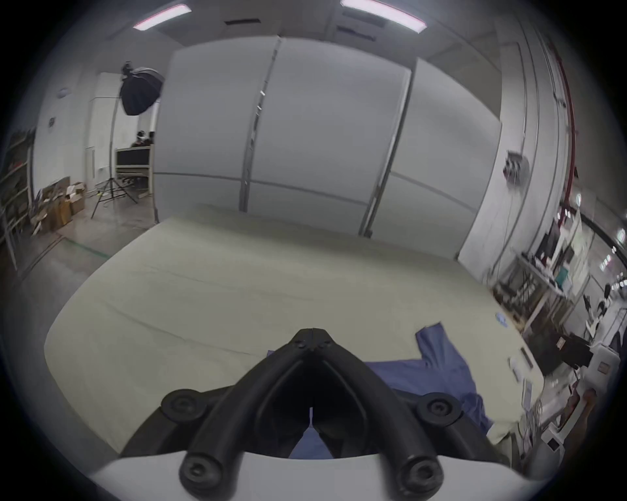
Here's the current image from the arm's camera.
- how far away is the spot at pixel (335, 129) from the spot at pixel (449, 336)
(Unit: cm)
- About 137 cm apart.
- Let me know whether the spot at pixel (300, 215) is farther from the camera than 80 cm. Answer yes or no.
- yes
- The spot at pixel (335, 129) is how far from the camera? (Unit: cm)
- 112 cm from the camera.
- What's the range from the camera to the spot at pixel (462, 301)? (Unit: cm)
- Roughly 71 cm.
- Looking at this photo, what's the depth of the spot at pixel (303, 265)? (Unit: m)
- Estimated at 0.70 m.
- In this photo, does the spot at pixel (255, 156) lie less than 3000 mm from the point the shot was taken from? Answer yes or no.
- yes
